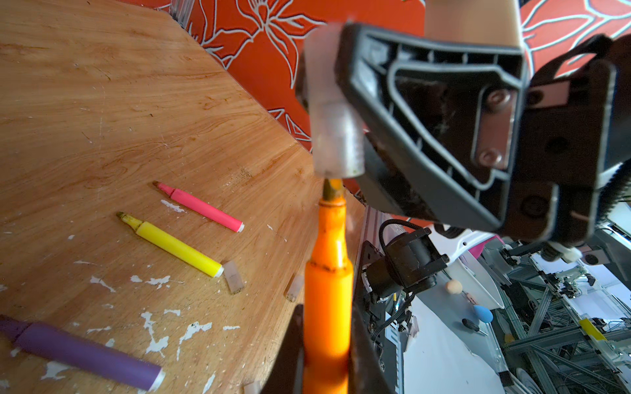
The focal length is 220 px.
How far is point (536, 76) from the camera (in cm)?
10.1
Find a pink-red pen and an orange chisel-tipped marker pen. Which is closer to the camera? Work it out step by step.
Pink-red pen: pixel (178, 196), depth ≈ 28.5 cm
Orange chisel-tipped marker pen: pixel (329, 267), depth ≈ 6.3 cm
Comparison: 6.3 < 28.5
Closer: orange chisel-tipped marker pen
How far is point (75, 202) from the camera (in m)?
0.22
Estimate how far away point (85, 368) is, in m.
0.16
